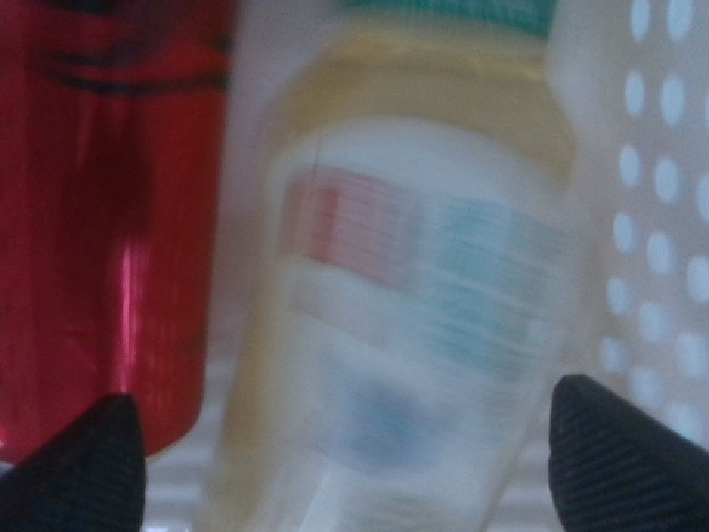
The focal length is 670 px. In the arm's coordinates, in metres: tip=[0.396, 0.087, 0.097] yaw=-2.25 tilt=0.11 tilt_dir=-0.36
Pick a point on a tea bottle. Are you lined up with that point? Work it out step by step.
Tea bottle: pixel (403, 294)
Going straight down, the gripper lands at: (354, 313)
Gap right in the picture ≈ 0.013 m
Gap up in the picture ≈ 0.006 m
Picture right, in the arm's axes = (cos(yaw), sin(yaw)) = (cos(-2.25), sin(-2.25)) = (-0.628, -0.778)
Picture up, in the arm's axes = (-sin(yaw), cos(yaw)) = (0.778, -0.628)
Move = gap right × picture right + gap up × picture up = 0.013 × (-0.628, -0.778) + 0.006 × (0.778, -0.628) = (-0.003, -0.014) m
New position = tip + move = (0.396, 0.087) + (-0.003, -0.014) = (0.393, 0.073) m
Length of the move = √((-0.003)² + (-0.014)²) = 0.014 m
Lined up (within 0.02 m)? 0.014 < 0.02, so yes
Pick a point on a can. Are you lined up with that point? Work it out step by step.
Can: pixel (80, 222)
Going straight down, the gripper lands at: (354, 313)
Gap right in the picture ≈ -0.064 m
Gap up in the picture ≈ 0.032 m
Picture right, in the arm's axes = (cos(yaw), sin(yaw)) = (cos(-2.25), sin(-2.25)) = (-0.628, -0.778)
Picture up, in the arm's axes = (-sin(yaw), cos(yaw)) = (0.778, -0.628)
Move = gap right × picture right + gap up × picture up = -0.064 × (-0.628, -0.778) + 0.032 × (0.778, -0.628) = (0.065, 0.030) m
New position = tip + move = (0.396, 0.087) + (0.065, 0.030) = (0.461, 0.117) m
Length of the move = √(0.065² + 0.030²) = 0.072 m
Lined up (within 0.02 m)? 0.072 ≥ 0.02, so no
